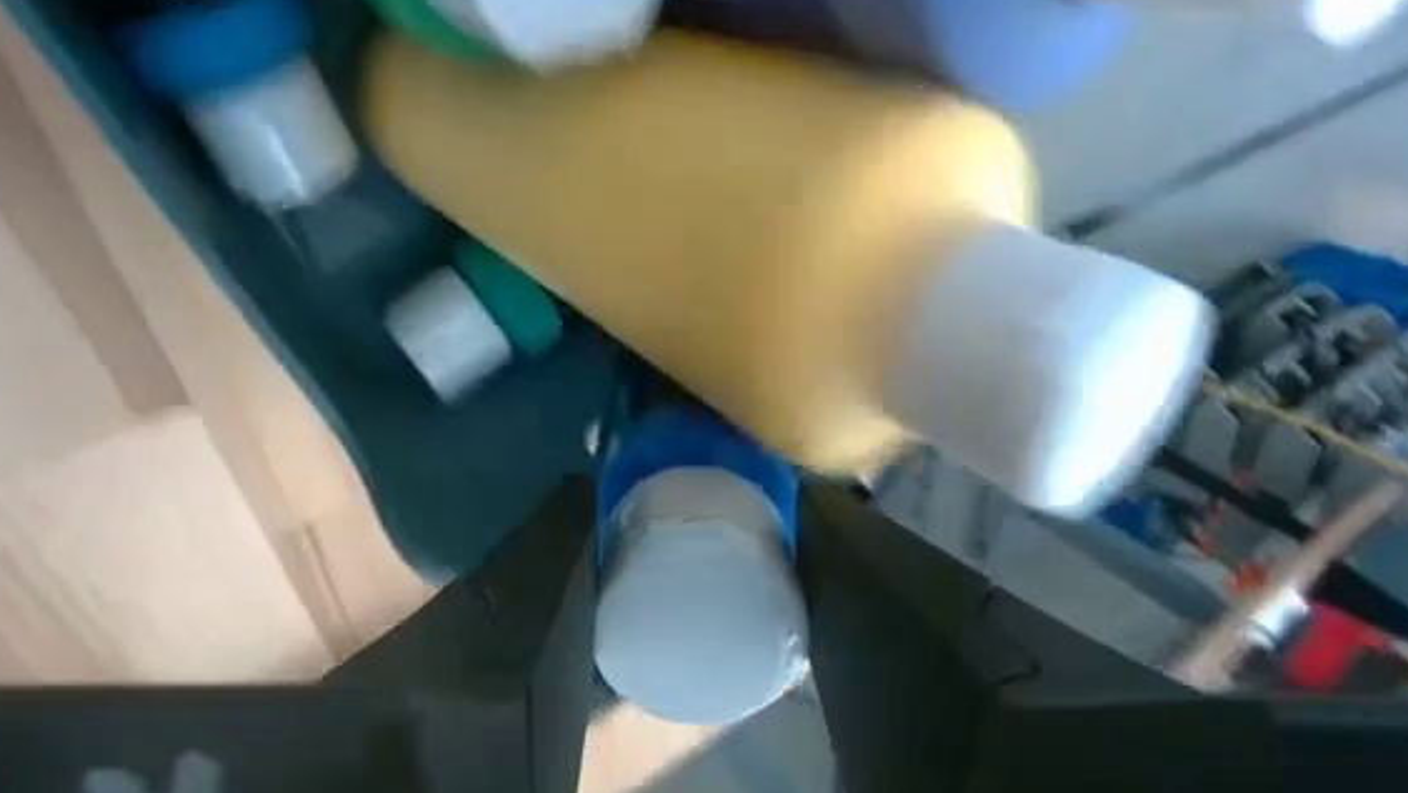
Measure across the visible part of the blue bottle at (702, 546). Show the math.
Physical size ≈ 4.0 cm
Edges: (699, 724), (705, 411)
Size in the image = √((705 − 699)² + (724 − 411)²) = 313 px
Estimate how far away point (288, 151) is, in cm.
14.5
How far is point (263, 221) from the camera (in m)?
0.168
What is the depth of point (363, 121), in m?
0.163
